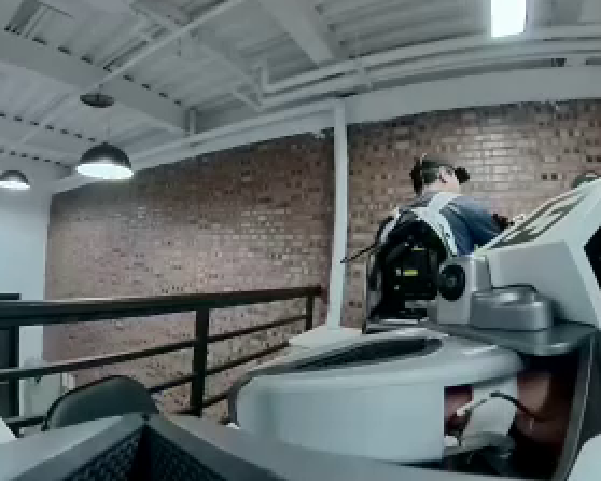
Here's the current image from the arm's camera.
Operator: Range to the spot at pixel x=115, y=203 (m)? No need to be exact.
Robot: 4.3 meters
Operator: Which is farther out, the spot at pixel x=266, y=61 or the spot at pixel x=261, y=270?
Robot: The spot at pixel x=261, y=270
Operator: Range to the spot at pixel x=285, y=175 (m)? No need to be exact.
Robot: 3.2 meters
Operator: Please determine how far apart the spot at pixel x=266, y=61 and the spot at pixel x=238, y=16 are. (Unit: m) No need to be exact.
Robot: 0.6 meters
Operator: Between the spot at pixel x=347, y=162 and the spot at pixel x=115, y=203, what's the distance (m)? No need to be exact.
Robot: 3.3 meters
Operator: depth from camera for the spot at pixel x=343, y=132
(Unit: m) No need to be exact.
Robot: 2.9 meters
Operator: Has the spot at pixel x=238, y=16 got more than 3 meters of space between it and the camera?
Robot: No
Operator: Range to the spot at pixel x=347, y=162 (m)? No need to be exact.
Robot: 3.0 meters
